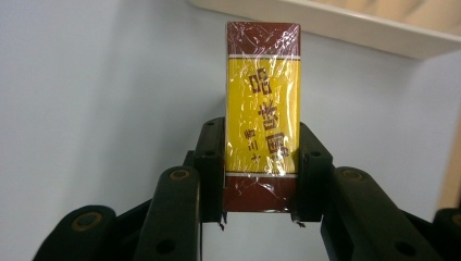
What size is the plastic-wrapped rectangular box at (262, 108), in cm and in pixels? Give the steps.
Physical size ≈ 6.5 cm
Endpoints: (261, 211), (263, 23)
Size in the image = √((263 - 261)² + (211 - 23)²) = 188 px
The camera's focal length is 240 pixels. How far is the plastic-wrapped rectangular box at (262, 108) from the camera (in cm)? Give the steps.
Distance from the camera = focal length · physical size / size in the image = 240 · 6.5 / 188 = 8.3 cm
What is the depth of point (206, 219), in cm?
7.9
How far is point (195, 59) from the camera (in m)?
0.20
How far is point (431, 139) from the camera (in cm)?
19.3
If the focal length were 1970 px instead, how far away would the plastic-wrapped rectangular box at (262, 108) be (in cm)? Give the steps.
Distance from the camera = focal length · physical size / size in the image = 1970 · 6.5 / 188 = 68.1 cm
